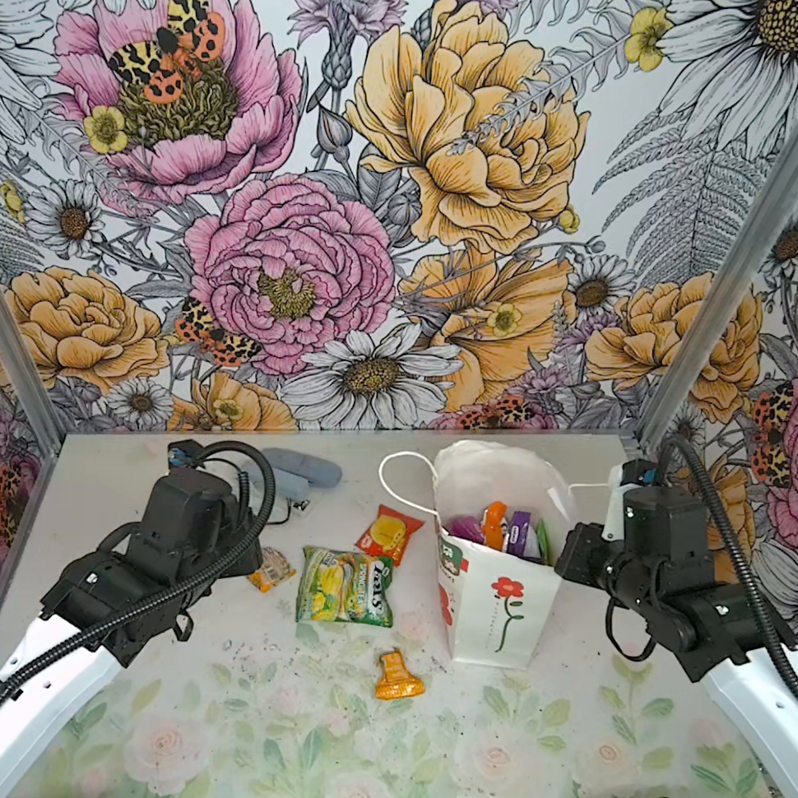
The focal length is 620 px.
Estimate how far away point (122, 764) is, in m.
0.834
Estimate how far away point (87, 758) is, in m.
0.841
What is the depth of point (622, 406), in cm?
124.5
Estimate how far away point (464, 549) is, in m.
0.766
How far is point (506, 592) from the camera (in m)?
0.790
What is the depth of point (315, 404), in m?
1.210
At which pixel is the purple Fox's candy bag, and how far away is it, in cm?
(517, 530), 85.7 cm
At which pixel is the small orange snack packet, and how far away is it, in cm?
(396, 683), 90.0 cm
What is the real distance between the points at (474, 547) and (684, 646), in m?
0.275
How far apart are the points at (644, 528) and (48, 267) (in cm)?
92.5
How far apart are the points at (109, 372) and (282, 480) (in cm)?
38.1
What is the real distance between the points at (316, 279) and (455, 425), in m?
0.440
